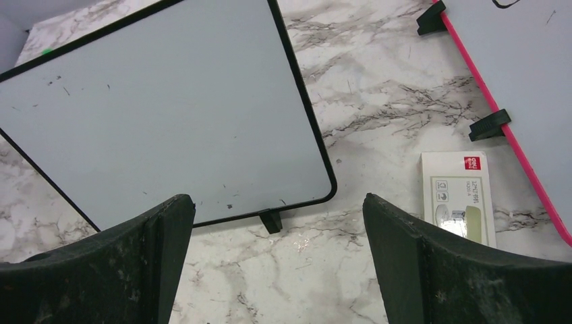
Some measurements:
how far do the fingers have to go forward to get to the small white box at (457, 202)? Around 5.4 cm
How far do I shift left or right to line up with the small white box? Right: 15.2 cm
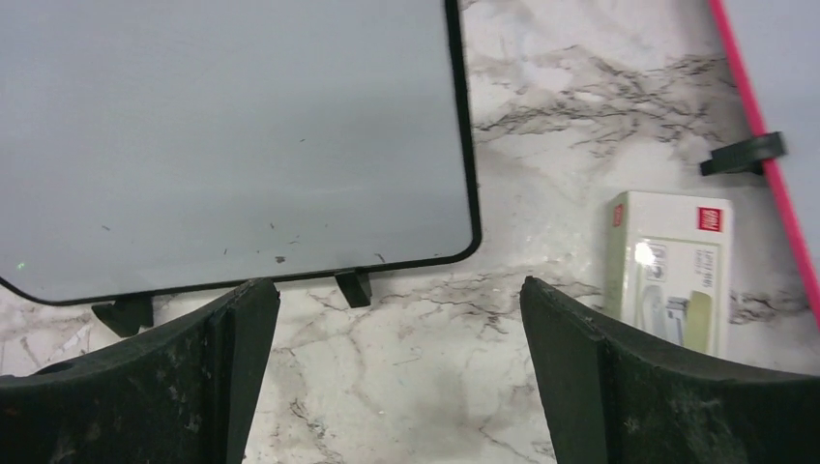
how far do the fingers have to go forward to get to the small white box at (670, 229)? Around 6.3 cm
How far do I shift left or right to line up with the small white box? Right: 14.3 cm
